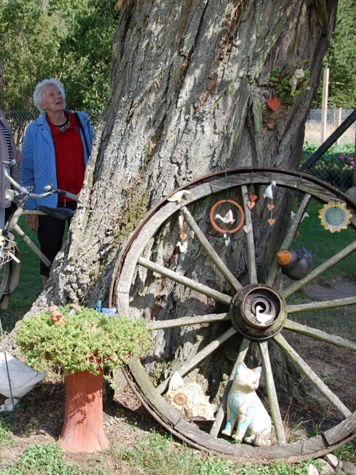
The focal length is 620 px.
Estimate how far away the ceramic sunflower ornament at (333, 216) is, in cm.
311.9
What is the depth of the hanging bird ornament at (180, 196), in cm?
323.2
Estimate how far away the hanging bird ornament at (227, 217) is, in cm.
331.6
